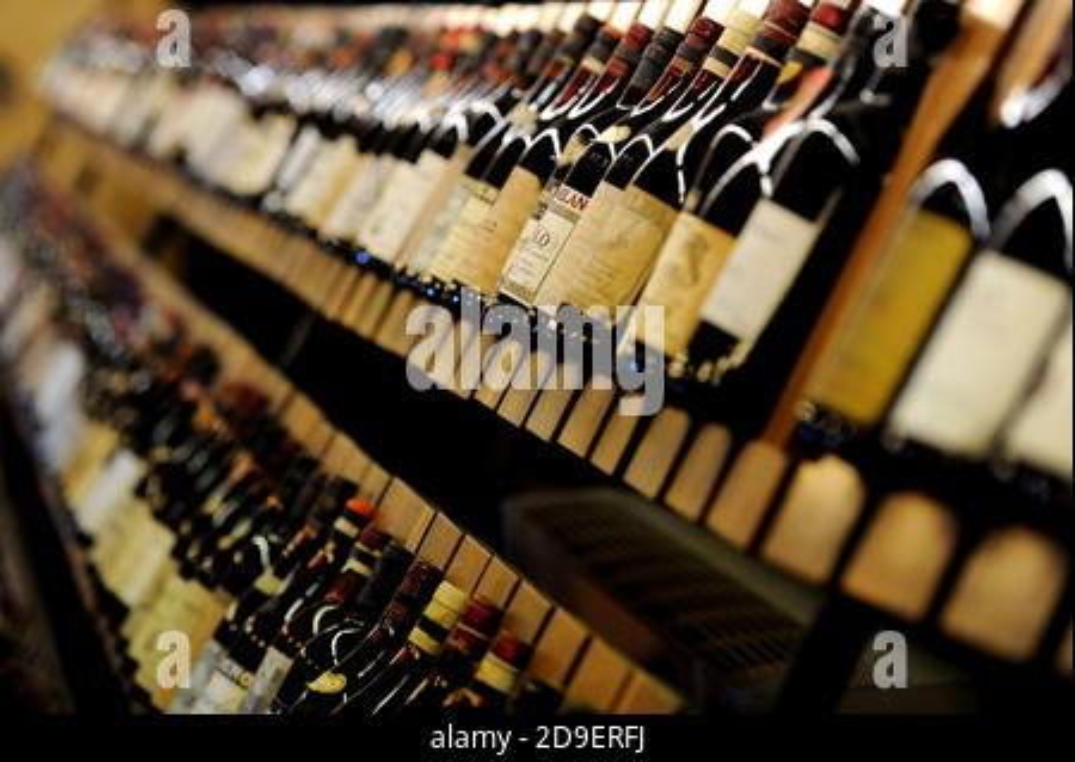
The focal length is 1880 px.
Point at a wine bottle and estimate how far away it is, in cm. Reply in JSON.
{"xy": [275, 615], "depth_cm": 160.9}
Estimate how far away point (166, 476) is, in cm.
200.1
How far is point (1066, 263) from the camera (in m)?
1.079
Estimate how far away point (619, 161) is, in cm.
136.9
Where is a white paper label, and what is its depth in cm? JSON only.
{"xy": [760, 271], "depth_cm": 113.6}
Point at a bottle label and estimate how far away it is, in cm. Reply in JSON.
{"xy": [889, 318], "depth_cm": 106.4}
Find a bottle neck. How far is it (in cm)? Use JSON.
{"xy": [650, 65], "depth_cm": 143.3}
